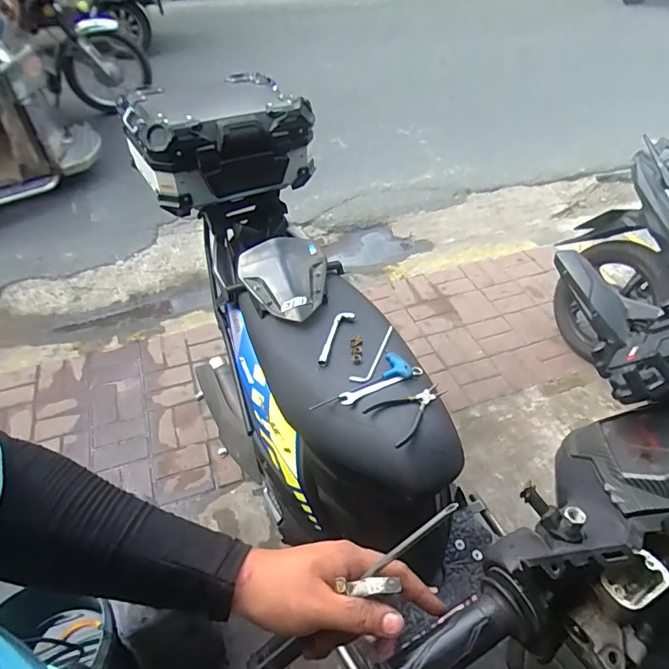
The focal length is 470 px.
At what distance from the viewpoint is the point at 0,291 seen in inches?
92.77

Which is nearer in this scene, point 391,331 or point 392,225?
point 391,331

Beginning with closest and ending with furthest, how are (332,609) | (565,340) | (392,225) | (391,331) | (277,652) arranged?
(332,609) < (277,652) < (391,331) < (565,340) < (392,225)

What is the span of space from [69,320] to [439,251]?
196.0 centimetres

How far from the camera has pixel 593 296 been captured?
173.4 centimetres

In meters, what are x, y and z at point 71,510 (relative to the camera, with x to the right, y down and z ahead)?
(-0.203, 0.136, 0.360)

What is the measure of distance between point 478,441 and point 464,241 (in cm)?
139.0

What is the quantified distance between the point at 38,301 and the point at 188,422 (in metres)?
1.145

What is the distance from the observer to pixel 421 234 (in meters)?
2.722

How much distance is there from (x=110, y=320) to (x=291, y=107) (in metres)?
1.595

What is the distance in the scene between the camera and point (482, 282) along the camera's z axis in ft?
7.968

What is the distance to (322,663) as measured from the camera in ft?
3.920

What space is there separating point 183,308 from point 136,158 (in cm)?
131.5

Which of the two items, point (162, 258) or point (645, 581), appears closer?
point (645, 581)

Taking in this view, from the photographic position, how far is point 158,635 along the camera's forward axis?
0.984 m

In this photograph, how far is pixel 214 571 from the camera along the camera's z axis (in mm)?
350

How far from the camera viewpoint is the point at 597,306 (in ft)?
5.657

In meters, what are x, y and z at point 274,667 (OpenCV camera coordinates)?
(-0.050, 0.277, 0.389)

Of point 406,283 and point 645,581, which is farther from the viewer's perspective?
point 406,283

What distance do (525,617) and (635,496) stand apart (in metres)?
0.141

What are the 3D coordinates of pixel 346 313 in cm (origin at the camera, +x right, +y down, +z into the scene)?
(2.6, -4.7, 102.3)

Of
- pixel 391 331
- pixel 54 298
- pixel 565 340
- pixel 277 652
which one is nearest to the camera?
pixel 277 652

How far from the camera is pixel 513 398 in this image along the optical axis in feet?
6.153
